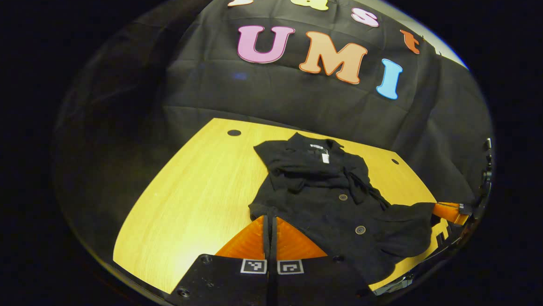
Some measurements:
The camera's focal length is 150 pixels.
Tell me which of the point at (304, 150) and the black garment at (329, 206) sits nearer to the lens. Use a full sentence. The nearer to the camera, of the point at (304, 150) and the black garment at (329, 206), is the black garment at (329, 206).
I want the one farther from the camera, the point at (260, 209) or the point at (307, 135). Use a full sentence. In this photo, of the point at (260, 209) and the point at (307, 135), the more distant one is the point at (307, 135).
which one is more distant the point at (395, 190) or the point at (168, 174)
Use a full sentence. As for the point at (395, 190) and the point at (168, 174), the farther away is the point at (395, 190).
Estimate how far from the lens the point at (317, 235) is. Use a full sentence. The estimated depth of the point at (317, 235) from the camera is 217 millimetres.
Would you say the wooden table at (193, 197) or the point at (299, 123) is farther from the camera? Use a full sentence. Between the wooden table at (193, 197) and the point at (299, 123), the one lying at greater depth is the point at (299, 123).
Distance, the black garment at (329, 206) to the wooden table at (193, 197)? Use a full sentence. Going straight from the black garment at (329, 206) to the wooden table at (193, 197) covers 283 millimetres.
how far between the point at (260, 209) and the point at (168, 174)
Use a full sentence. The distance from the point at (260, 209) to the point at (168, 174) is 244 millimetres.
